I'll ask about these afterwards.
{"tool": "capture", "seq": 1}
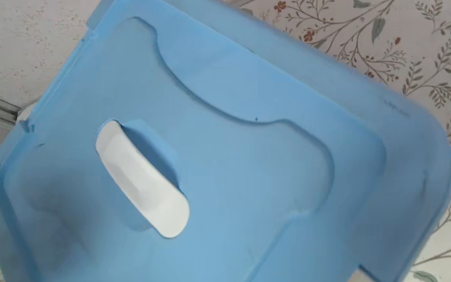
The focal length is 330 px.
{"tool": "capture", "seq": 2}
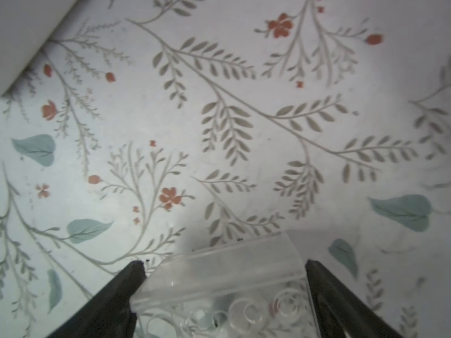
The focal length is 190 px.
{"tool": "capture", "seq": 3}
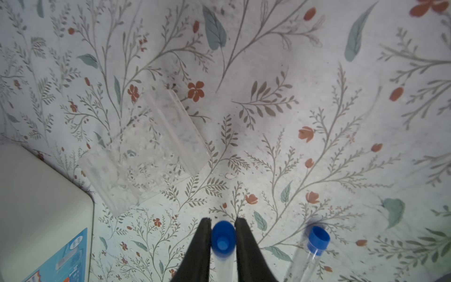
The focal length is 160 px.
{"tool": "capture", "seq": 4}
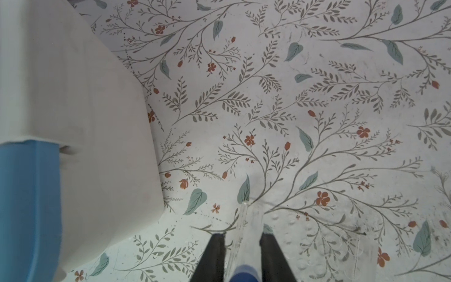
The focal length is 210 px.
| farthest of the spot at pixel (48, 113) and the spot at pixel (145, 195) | The spot at pixel (145, 195) |
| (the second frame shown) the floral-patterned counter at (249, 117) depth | 110 mm |
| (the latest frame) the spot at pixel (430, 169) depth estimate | 215 mm |
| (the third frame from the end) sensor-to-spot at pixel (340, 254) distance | 108 mm |
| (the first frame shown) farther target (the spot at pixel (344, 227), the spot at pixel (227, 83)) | The spot at pixel (227, 83) |
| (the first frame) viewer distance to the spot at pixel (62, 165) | 292 mm |
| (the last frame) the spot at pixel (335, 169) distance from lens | 234 mm |
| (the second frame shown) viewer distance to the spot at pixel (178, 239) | 117 mm |
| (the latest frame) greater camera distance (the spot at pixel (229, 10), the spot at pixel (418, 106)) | The spot at pixel (229, 10) |
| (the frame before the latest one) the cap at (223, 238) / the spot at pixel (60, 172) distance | 328 mm |
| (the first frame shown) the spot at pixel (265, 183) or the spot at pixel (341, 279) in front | The spot at pixel (341, 279) |
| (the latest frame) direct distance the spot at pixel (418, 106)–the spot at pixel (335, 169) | 126 mm |
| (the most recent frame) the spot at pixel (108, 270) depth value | 264 mm |
